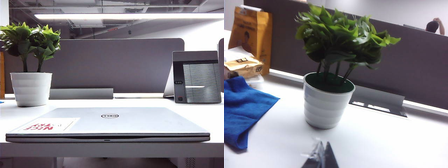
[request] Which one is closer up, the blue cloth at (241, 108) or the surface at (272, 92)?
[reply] The blue cloth at (241, 108).
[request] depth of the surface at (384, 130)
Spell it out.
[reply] Fifty-four centimetres.
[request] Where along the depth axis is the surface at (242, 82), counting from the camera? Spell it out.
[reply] Fifty-four centimetres.
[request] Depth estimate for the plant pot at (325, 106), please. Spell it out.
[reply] Forty-two centimetres.
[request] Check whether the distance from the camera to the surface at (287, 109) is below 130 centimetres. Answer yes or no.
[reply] Yes.
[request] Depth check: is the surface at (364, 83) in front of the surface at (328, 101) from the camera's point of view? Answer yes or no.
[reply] No.
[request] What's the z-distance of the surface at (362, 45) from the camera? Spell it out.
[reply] Thirty-six centimetres.
